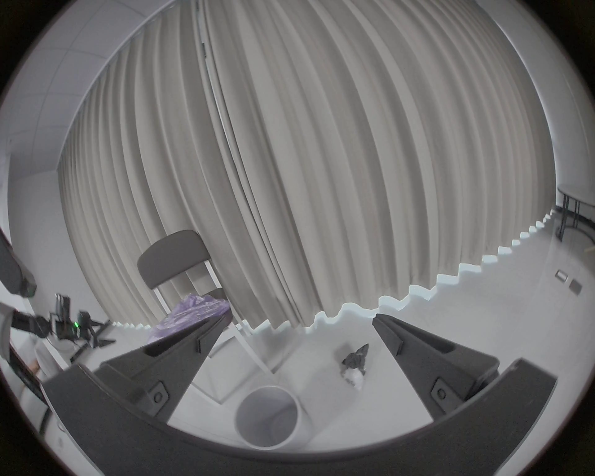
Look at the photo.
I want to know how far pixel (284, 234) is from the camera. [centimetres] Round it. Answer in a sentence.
The range from the camera to pixel (284, 234) is 77 cm.

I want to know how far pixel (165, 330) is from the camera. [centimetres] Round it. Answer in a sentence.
The range from the camera to pixel (165, 330) is 47 cm.

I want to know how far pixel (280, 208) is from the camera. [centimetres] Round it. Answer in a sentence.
The range from the camera to pixel (280, 208) is 75 cm.

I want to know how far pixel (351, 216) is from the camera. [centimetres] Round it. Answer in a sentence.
The range from the camera to pixel (351, 216) is 67 cm.

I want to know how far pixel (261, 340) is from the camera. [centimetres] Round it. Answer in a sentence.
The range from the camera to pixel (261, 340) is 93 cm.

